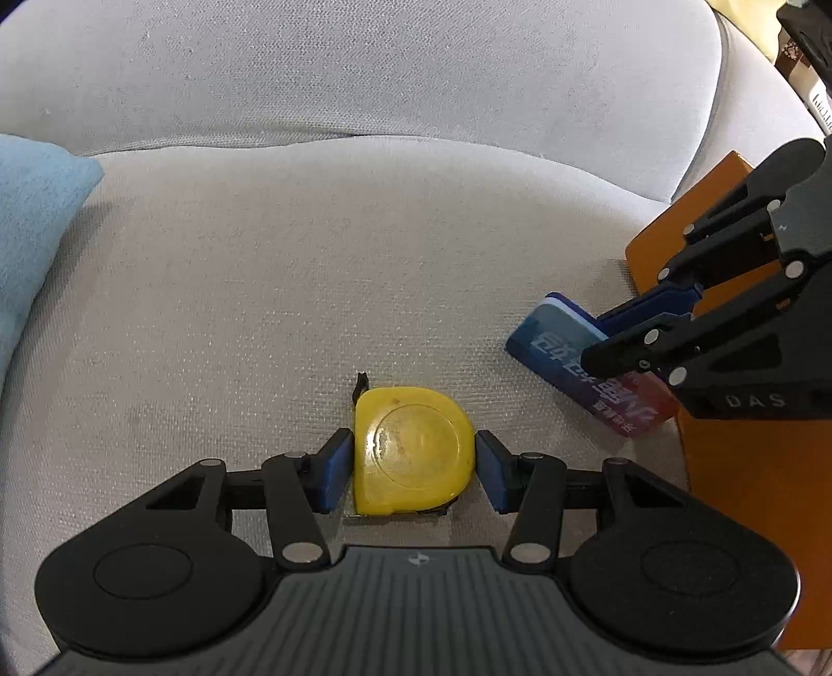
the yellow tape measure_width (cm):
4.2
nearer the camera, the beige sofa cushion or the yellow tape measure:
yellow tape measure
